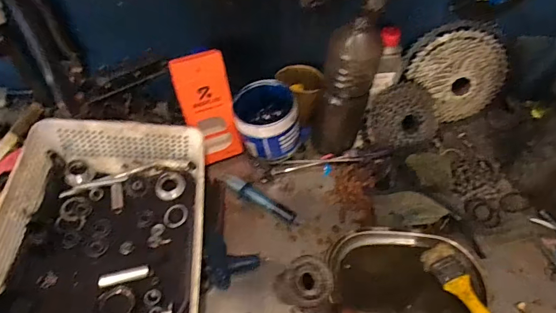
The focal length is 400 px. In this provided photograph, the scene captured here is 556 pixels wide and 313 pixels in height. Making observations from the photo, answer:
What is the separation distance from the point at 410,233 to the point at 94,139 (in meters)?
0.50

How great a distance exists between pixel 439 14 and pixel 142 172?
52.6 centimetres

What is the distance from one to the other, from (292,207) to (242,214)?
8.0 centimetres

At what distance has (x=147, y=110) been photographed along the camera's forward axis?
74.3 cm

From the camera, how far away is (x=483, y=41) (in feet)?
2.07

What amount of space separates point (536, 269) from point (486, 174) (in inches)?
6.30

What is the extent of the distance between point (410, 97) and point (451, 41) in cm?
10.6

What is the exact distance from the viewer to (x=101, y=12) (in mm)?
586

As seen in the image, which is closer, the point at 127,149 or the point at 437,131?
the point at 127,149

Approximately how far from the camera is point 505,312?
53.9cm

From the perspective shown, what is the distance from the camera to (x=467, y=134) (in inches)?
28.34

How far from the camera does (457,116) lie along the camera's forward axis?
0.70 meters

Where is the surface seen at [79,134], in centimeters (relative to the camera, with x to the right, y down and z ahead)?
(-30.2, -3.3, 60.7)

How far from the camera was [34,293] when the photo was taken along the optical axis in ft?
1.62

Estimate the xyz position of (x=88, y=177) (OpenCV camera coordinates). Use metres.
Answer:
(-0.293, 0.032, 0.619)

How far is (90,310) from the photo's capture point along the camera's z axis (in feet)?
1.63

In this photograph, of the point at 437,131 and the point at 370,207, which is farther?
the point at 437,131

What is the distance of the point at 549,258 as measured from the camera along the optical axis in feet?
1.94

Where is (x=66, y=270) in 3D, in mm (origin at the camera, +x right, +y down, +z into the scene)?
(-278, 150, 524)

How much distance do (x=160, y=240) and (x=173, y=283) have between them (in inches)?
2.94

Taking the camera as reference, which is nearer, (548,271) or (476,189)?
(548,271)
